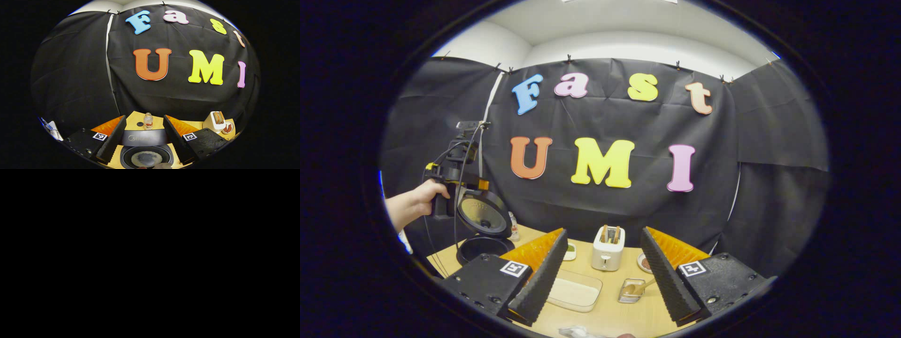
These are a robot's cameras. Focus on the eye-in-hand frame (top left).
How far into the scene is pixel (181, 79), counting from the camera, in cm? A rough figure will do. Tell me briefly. The depth of pixel (181, 79) is 55 cm.
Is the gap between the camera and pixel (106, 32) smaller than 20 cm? no
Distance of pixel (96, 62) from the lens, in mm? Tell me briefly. Pixel (96, 62) lies at roughly 558 mm from the camera.
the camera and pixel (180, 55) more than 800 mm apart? no
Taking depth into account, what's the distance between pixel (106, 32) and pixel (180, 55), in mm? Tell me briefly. Pixel (106, 32) and pixel (180, 55) are 764 mm apart.
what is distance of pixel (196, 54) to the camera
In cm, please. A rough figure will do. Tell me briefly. Looking through the camera, pixel (196, 54) is about 46 cm away.
